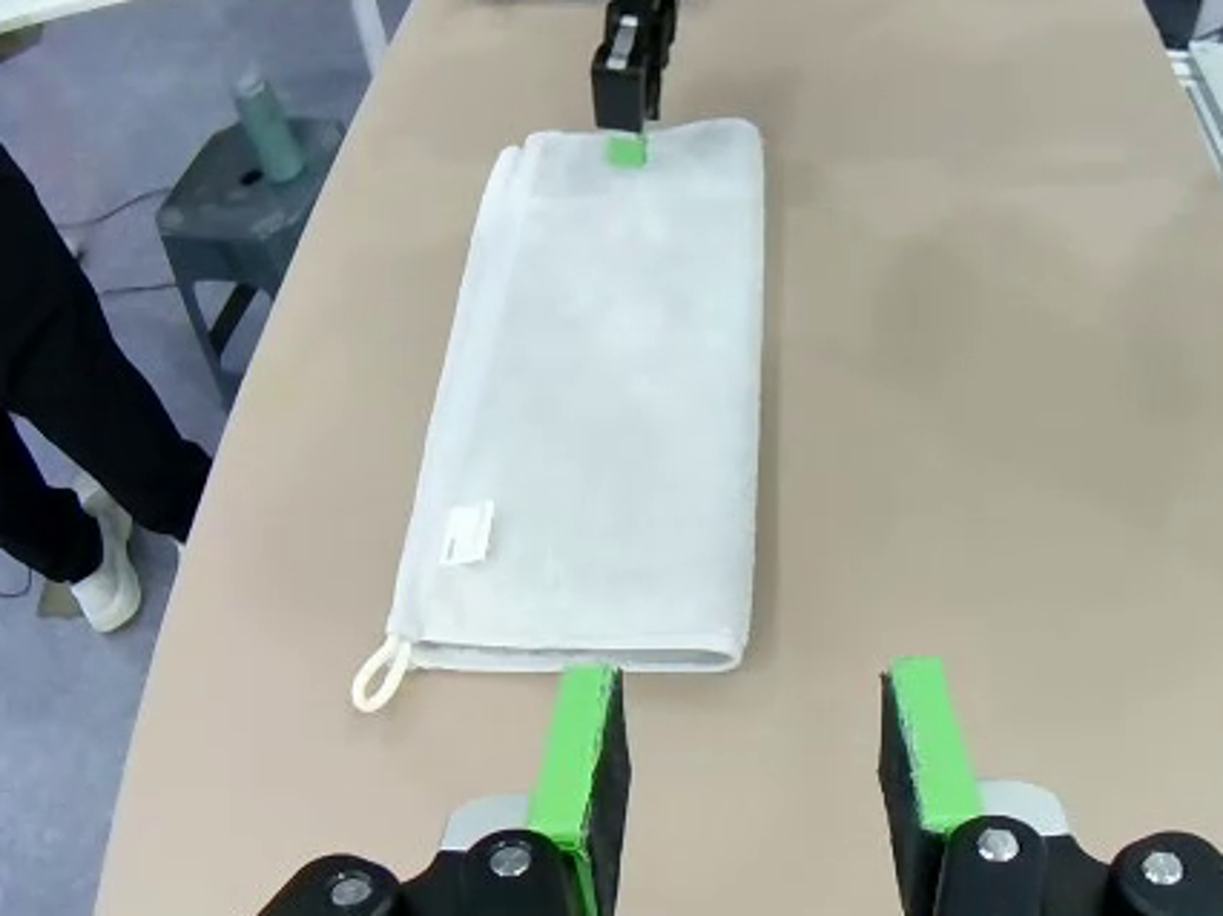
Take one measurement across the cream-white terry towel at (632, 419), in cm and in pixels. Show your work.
True size ≈ 16.9 cm
Edge pixels: (434, 411), (755, 424)
Apparent size = √((755 - 434)² + (424 - 411)²) = 321 px
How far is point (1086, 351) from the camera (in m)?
0.55
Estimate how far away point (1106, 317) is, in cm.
56.4
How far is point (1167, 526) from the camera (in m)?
0.49
